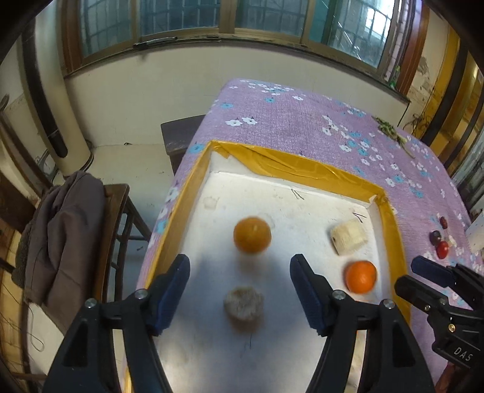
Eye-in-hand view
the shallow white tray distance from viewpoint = 16 cm.
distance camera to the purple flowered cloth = 32 cm.
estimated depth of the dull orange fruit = 15 cm.
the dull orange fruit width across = 3 cm.
